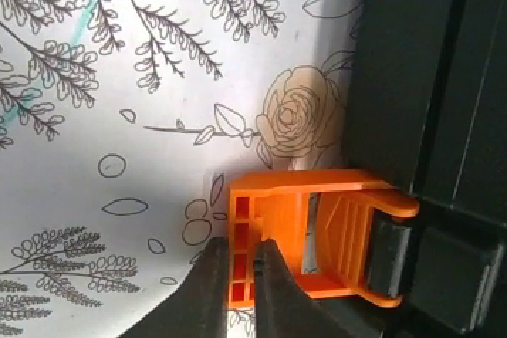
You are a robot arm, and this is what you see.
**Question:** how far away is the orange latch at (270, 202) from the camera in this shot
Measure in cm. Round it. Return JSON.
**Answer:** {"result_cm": 15}

